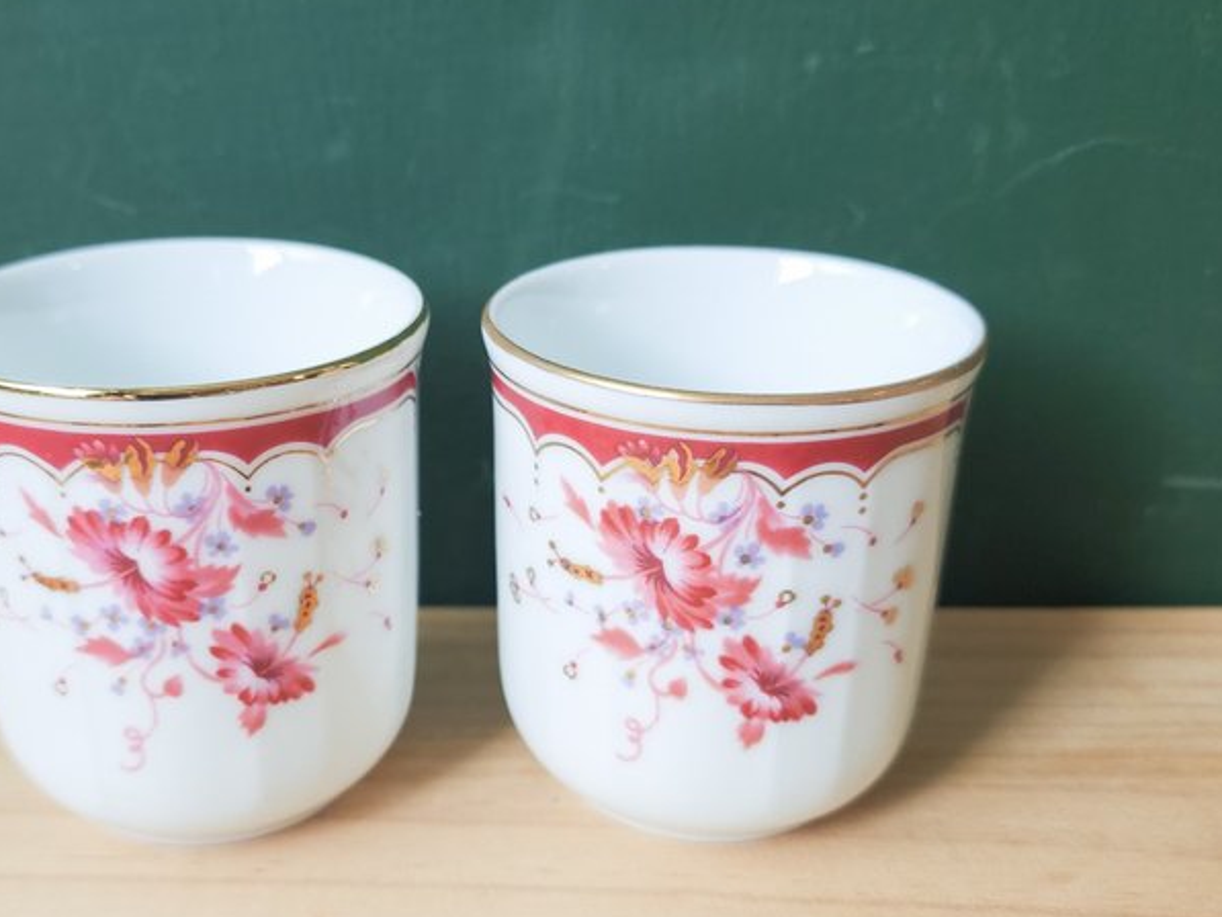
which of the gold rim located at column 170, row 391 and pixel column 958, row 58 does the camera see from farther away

Pixel column 958, row 58.

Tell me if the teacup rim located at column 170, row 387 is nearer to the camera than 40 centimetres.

Yes.

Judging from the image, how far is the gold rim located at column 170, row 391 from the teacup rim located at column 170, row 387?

0.4 centimetres.

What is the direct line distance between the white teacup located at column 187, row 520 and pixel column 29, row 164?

10.5 centimetres.

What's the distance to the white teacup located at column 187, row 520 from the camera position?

33.9 centimetres.

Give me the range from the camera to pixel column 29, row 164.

41.2 centimetres.

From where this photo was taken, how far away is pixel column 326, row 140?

40.7 centimetres.

